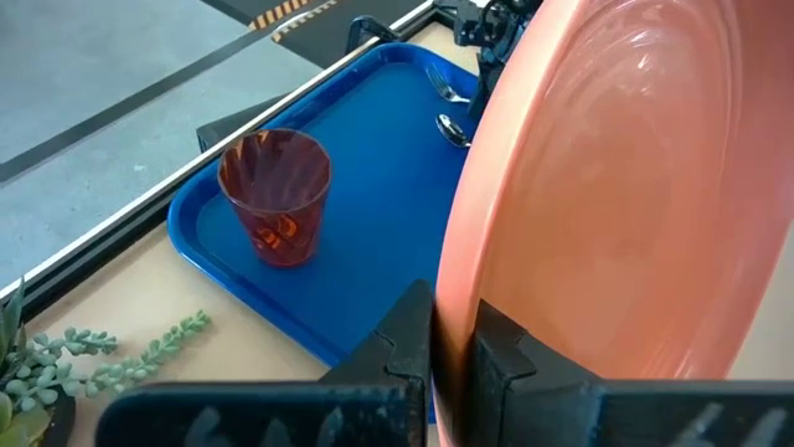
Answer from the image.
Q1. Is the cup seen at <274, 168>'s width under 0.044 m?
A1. No.

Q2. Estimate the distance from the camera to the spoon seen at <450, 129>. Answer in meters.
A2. 0.574

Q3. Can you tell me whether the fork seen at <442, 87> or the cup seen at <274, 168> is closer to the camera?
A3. cup

